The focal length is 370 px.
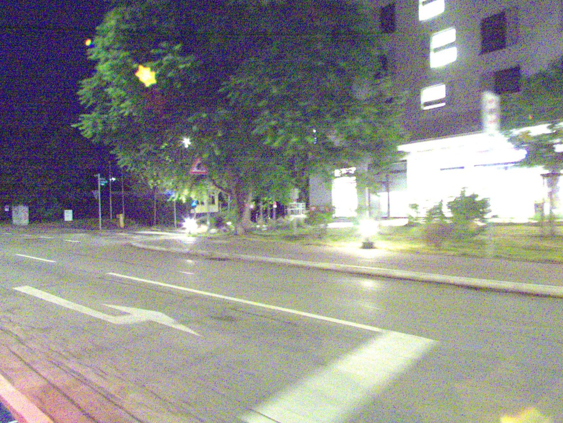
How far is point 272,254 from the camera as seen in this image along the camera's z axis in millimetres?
10148

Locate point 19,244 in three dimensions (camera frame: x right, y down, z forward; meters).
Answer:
(-11.36, 1.39, 15.89)

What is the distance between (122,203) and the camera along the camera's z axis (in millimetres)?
44351

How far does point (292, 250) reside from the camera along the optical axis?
1083 cm

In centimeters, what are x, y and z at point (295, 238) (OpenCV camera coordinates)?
(55, 100, 1430)

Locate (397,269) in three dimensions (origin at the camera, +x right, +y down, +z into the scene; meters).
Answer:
(2.42, 1.17, 7.78)

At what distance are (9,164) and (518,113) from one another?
33.8m

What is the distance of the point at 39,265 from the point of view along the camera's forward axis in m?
9.61

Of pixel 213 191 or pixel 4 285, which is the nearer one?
pixel 4 285

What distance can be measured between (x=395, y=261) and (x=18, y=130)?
35878mm

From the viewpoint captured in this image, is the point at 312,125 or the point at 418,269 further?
the point at 312,125

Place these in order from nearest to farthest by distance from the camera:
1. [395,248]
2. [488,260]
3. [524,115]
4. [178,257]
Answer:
[488,260], [395,248], [178,257], [524,115]

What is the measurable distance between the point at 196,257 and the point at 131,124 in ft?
19.8

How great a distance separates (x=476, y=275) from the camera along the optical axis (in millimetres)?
7022

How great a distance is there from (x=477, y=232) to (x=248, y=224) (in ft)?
27.1

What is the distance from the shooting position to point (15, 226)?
30.8 meters

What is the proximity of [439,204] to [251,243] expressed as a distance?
6401 mm

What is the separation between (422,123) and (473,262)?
15053 mm

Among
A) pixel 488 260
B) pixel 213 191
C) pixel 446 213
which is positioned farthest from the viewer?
pixel 213 191

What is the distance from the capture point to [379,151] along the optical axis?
13.2 metres

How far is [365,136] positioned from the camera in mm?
12305

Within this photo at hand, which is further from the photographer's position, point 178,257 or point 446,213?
point 446,213

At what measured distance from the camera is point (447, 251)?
9.60 m
